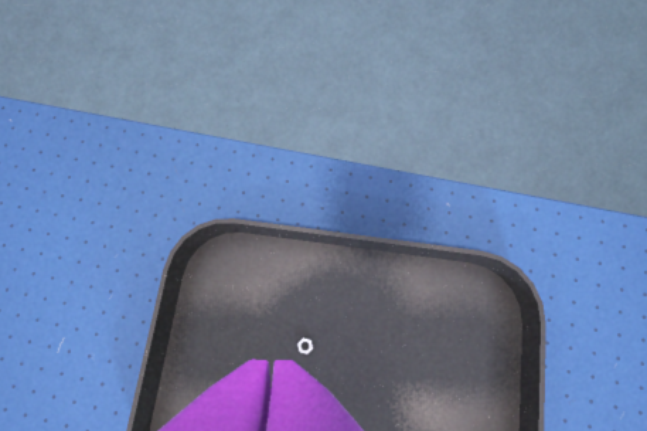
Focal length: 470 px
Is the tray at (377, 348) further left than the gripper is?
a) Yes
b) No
b
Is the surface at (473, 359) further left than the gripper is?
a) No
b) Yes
a
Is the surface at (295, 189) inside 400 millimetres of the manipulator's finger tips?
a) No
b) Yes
b
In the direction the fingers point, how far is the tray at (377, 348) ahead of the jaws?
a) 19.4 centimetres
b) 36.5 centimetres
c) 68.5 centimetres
a
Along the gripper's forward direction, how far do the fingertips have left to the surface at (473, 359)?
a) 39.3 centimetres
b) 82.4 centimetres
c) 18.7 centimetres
c
